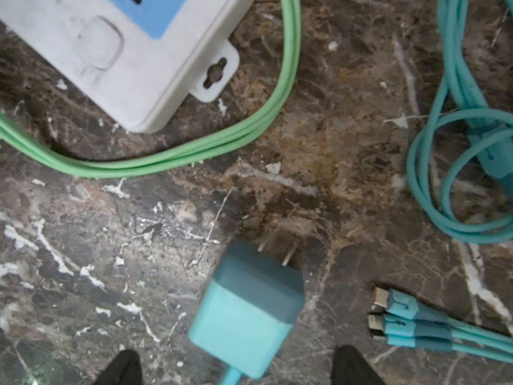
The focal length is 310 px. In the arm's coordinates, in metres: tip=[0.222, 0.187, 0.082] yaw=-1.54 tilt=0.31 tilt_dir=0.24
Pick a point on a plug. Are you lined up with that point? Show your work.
Plug: at (246, 311)
Going straight down, the gripper lands at: (241, 294)
Offset right in the image: about 0.002 m
Offset up in the image: about -0.007 m
Image right, in the arm's axes = (cos(yaw), sin(yaw)) = (cos(-1.54), sin(-1.54)) = (0.031, -1.000)
Image up, in the arm's axes = (-sin(yaw), cos(yaw)) = (1.000, 0.031)
Move = offset right * image right + offset up * image up = 0.002 * (0.031, -1.000) + (-0.007) * (1.000, 0.031) = (-0.007, -0.002) m
Goal = tip + move = (0.222, 0.187) + (-0.007, -0.002) = (0.215, 0.185) m
Length of the move = sqrt((-0.007)^2 + (-0.002)^2) = 0.007 m
Lined up (within 0.02 m)? 0.007 < 0.02, so yes
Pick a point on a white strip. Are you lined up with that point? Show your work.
White strip: at (62, 6)
Going straight down, the gripper lands at: (241, 294)
Offset right in the image: about -0.067 m
Offset up in the image: about 0.107 m
Image right, in the arm's axes = (cos(yaw), sin(yaw)) = (cos(-1.54), sin(-1.54)) = (0.031, -1.000)
Image up, in the arm's axes = (-sin(yaw), cos(yaw)) = (1.000, 0.031)
Move = offset right * image right + offset up * image up = -0.067 * (0.031, -1.000) + 0.107 * (1.000, 0.031) = (0.105, 0.070) m
Goal = tip + move = (0.222, 0.187) + (0.105, 0.070) = (0.327, 0.257) m
Length of the move = sqrt(0.105^2 + 0.070^2) = 0.126 m
Lined up (within 0.02 m)? 0.126 >= 0.02, so no
